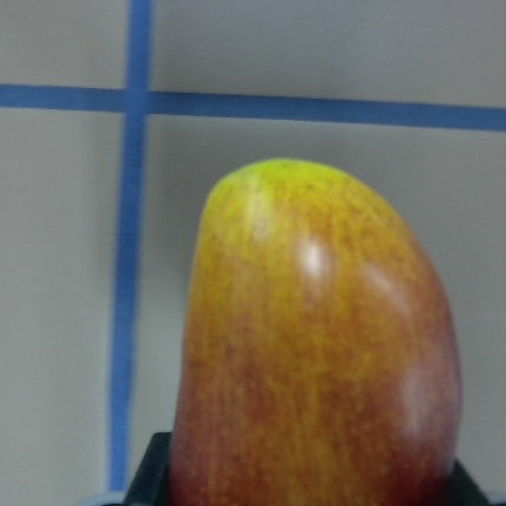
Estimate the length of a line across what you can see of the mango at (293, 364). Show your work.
Actual span ≈ 6.5 cm
Endpoints: (183, 353), (460, 383)
Span in pixels = sqrt((460 - 183)^2 + (383 - 353)^2) = 279 px
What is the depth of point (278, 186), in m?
0.129
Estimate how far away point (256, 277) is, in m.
0.119
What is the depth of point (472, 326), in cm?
24.5
